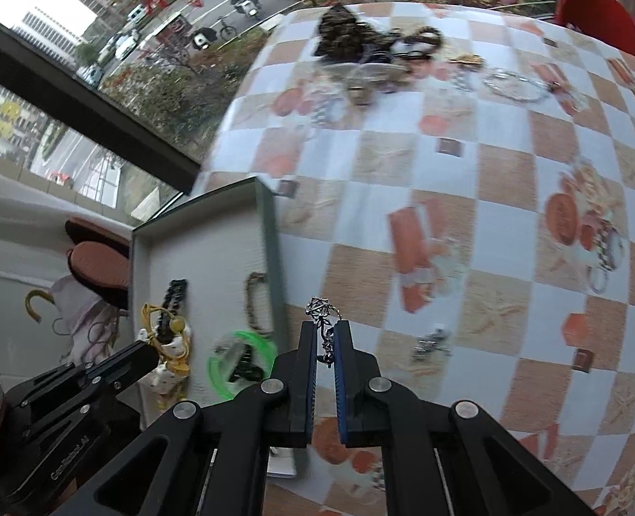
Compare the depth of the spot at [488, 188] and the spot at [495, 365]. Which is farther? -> spot at [488, 188]
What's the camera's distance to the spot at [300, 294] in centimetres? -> 26.7
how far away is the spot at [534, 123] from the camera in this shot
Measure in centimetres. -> 21.7
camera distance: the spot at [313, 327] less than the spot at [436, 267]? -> Yes.
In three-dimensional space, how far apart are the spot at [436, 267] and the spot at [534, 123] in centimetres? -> 20.7
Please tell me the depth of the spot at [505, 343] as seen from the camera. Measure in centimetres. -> 19.3
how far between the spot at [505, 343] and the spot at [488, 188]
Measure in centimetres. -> 14.2
